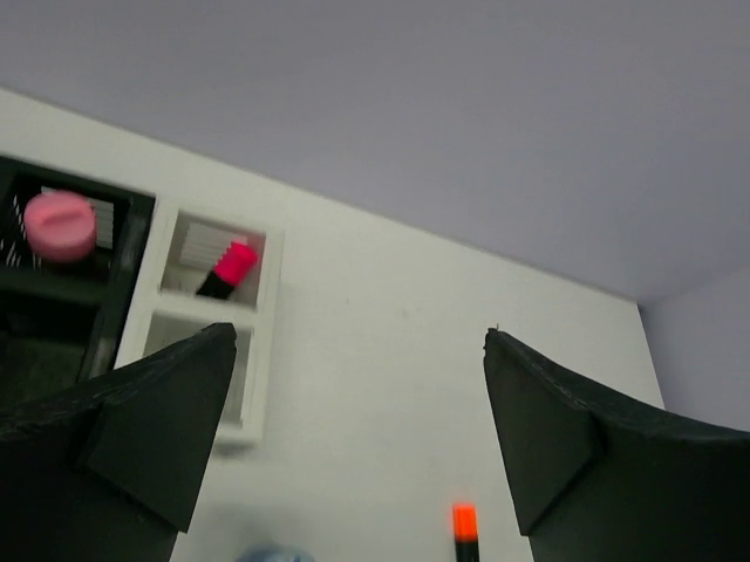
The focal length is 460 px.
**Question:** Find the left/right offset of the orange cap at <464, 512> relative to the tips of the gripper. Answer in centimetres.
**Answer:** right by 10.6

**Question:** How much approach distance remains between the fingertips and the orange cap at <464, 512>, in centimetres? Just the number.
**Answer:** 4.8

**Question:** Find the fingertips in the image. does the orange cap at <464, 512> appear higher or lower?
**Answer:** lower

